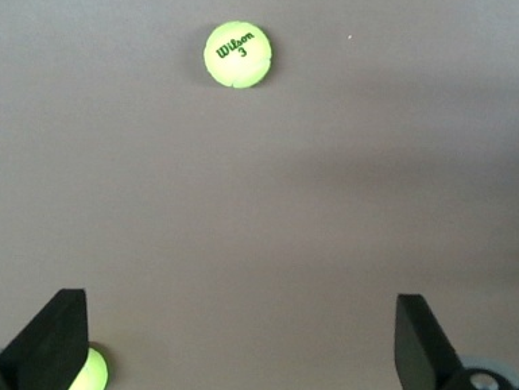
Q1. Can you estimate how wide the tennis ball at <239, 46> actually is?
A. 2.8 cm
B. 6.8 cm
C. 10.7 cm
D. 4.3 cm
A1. B

